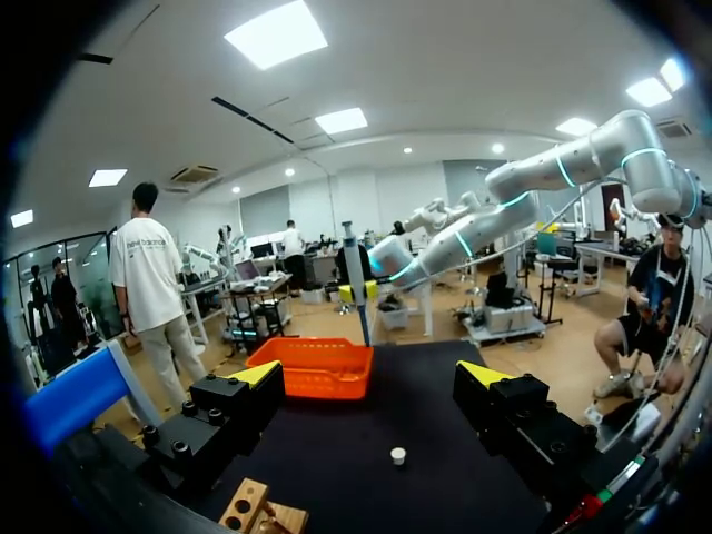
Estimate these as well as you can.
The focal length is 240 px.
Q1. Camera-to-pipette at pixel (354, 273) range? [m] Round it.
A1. 0.4 metres

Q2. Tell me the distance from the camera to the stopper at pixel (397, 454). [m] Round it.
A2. 0.3 metres

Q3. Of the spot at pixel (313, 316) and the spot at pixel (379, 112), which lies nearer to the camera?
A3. The spot at pixel (379, 112)

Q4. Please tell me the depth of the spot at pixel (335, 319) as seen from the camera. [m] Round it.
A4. 3.1 metres

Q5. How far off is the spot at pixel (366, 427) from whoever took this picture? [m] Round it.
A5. 0.4 metres

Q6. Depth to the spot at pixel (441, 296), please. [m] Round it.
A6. 3.5 metres

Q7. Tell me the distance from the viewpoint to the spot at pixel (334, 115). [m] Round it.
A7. 2.4 metres

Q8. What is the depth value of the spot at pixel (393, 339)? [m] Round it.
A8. 2.3 metres

